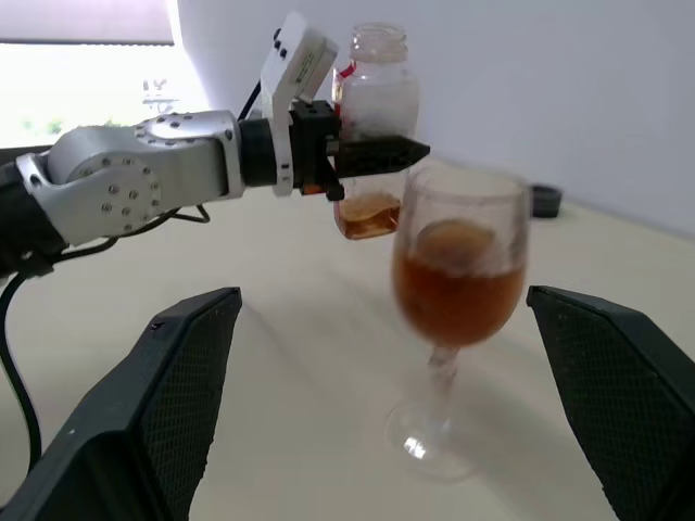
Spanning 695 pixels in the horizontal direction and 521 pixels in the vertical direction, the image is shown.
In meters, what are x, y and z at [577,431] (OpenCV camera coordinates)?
(0.047, 0.034, 0.085)

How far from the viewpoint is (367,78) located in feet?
0.912

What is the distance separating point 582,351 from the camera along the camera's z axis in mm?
82

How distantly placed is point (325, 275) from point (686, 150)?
463 millimetres

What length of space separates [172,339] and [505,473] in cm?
26.2

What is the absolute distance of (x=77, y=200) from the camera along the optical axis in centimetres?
24.5

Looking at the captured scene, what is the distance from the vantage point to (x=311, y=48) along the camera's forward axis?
0.262 metres

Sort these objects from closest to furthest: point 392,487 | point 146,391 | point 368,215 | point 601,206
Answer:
point 146,391 < point 392,487 < point 368,215 < point 601,206

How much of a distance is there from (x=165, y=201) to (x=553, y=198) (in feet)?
1.733

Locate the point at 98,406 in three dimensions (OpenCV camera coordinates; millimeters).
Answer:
(-34, 21, 60)

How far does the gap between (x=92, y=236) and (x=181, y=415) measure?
0.231 m

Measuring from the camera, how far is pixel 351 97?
282 millimetres

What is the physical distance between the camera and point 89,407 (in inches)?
2.37

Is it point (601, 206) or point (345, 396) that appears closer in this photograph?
point (345, 396)

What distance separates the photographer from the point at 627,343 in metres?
0.071

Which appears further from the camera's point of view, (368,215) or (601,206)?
(601,206)

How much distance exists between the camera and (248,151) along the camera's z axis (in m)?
0.292
